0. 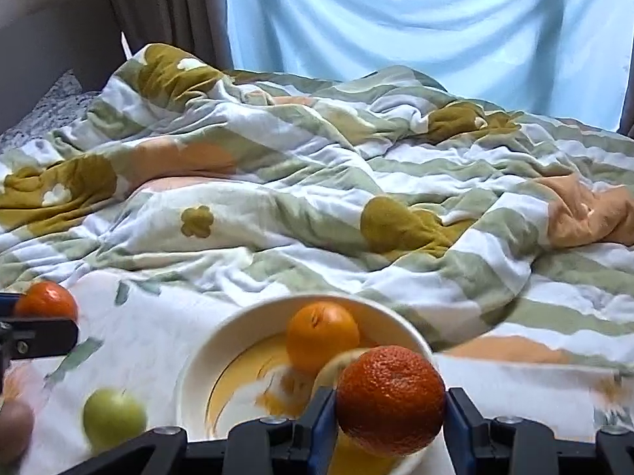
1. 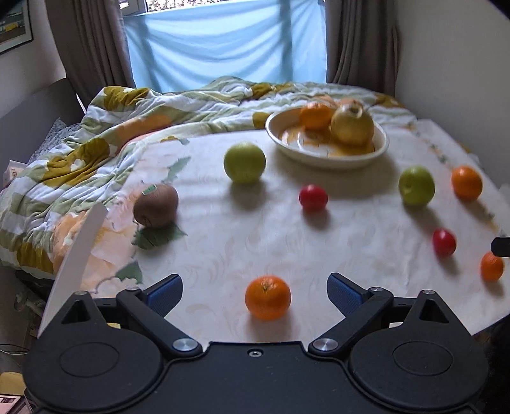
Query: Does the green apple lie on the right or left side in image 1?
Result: right
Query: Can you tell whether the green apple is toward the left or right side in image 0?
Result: left
